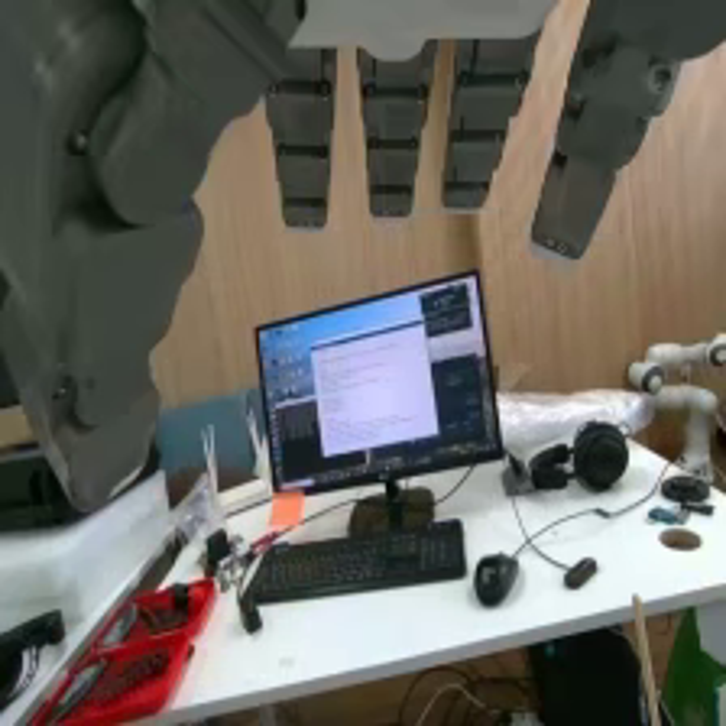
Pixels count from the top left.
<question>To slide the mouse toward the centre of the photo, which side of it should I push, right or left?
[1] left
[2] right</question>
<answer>2</answer>
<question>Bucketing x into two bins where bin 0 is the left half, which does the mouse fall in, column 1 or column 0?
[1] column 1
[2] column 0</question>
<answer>1</answer>
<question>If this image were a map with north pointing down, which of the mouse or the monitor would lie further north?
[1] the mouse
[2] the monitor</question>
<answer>1</answer>
